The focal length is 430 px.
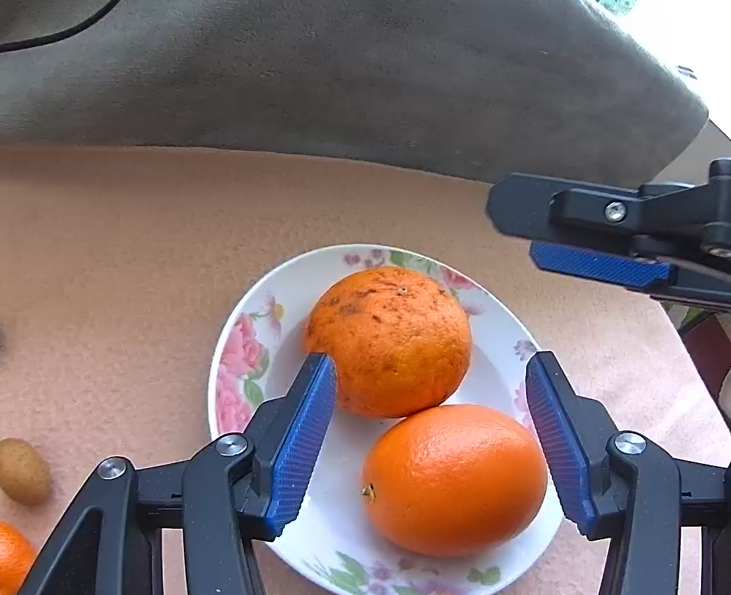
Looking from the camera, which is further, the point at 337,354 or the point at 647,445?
the point at 337,354

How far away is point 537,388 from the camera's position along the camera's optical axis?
0.105m

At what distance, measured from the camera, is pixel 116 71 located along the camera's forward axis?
16.1 cm

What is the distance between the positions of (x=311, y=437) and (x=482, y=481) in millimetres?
70

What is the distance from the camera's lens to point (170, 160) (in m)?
0.230

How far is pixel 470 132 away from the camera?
0.288m

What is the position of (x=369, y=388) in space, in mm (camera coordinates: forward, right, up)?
(158, 1, -34)

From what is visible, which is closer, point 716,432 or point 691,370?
point 716,432

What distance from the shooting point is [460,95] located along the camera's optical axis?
253 millimetres

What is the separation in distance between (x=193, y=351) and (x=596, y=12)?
12.67 inches

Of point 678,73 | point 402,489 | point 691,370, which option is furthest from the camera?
point 691,370

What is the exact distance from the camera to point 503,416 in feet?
0.537

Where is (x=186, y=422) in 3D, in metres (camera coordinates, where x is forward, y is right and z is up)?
(0.171, -0.079, -0.055)

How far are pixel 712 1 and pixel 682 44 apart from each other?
0.746ft

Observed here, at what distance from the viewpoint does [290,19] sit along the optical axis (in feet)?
0.564

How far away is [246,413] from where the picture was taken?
16.3 centimetres

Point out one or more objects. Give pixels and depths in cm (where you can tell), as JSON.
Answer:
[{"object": "flowered white plate", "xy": [246, 344], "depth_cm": 17.6}, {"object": "brownish fruit", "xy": [20, 470]}]

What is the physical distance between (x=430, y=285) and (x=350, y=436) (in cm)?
7.9
